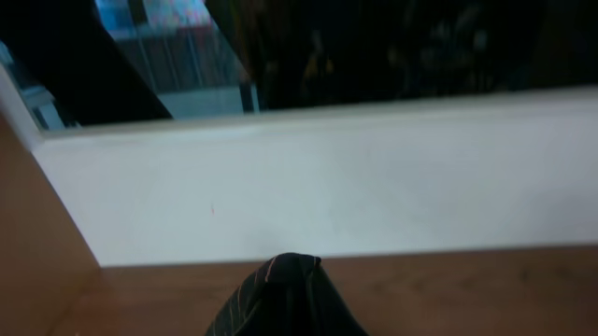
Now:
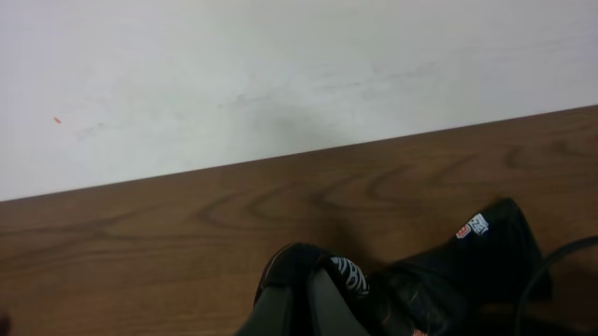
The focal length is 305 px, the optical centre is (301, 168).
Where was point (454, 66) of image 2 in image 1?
[472, 198]
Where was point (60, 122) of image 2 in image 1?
[213, 211]
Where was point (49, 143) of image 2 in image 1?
[196, 223]
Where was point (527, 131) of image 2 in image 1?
[534, 249]
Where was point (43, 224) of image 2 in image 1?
[167, 283]
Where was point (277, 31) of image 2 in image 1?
[362, 169]
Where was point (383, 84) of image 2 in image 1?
[424, 206]
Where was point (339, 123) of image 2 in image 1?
[392, 230]
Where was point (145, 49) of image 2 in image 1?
[283, 172]
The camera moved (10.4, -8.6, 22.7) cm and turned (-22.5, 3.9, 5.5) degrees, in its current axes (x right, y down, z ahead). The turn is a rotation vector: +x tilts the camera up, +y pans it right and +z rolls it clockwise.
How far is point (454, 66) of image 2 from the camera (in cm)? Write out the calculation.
Same point in image 1: (472, 198)
Lens distortion: small
Without the rotation = (472, 198) rotated by (22.5, -3.9, -5.5) degrees = (449, 60)
Disparity in y = 60 − 66 = -6 px, too small to triangulate
Estimated depth ≈ 44.8 cm
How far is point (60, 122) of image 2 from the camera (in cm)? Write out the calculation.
Same point in image 1: (213, 211)
Lens distortion: small
Without the rotation = (213, 211) rotated by (22.5, -3.9, -5.5) degrees = (187, 99)
Disparity in x = 187 − 60 = 127 px
Pixels from centre = 187 − 301 = -114 px
Depth = (focal length × move right − pixels from centre × move ahead) ÷ disparity = (305 × 10.4 − (-114) × 22.7) ÷ 127 = (3172 − (-2587.8)) ÷ 127 = 5759.8 ÷ 127 = 45.4 cm
